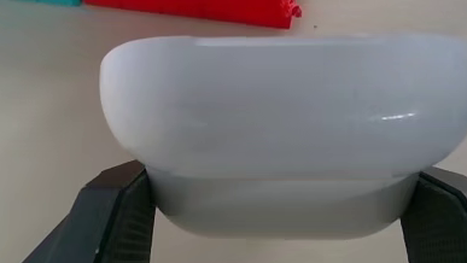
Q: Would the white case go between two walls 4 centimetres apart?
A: no
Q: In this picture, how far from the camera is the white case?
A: approx. 7.1 centimetres
